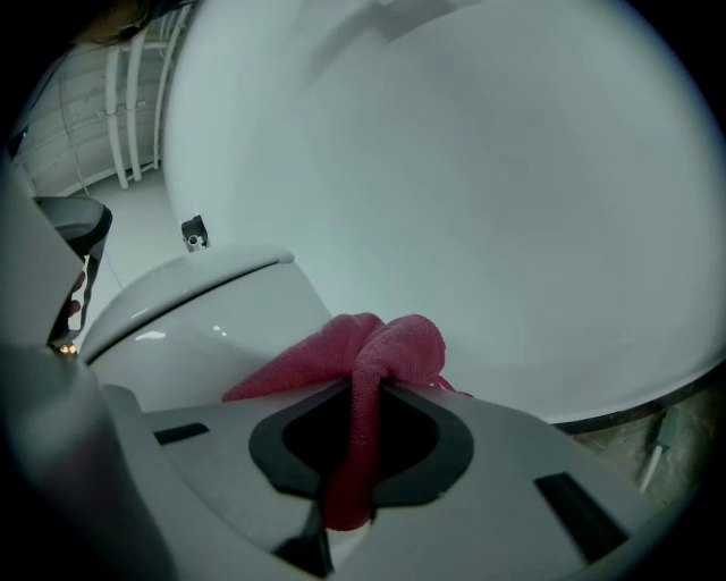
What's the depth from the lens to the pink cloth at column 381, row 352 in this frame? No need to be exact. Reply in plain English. 4 inches.
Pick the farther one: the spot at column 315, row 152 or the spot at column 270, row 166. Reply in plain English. The spot at column 270, row 166 is more distant.
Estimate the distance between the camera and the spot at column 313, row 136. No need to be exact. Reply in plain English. Its depth is about 8 inches.
